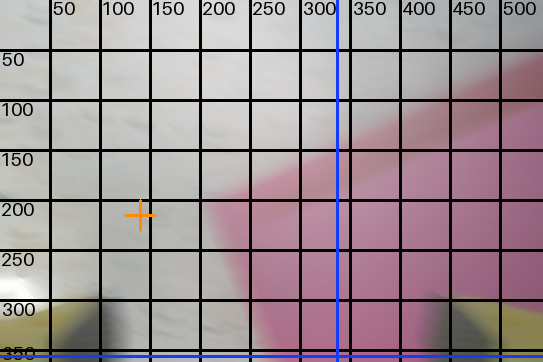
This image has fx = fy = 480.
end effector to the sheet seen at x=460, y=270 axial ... 51 mm
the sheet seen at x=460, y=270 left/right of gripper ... right
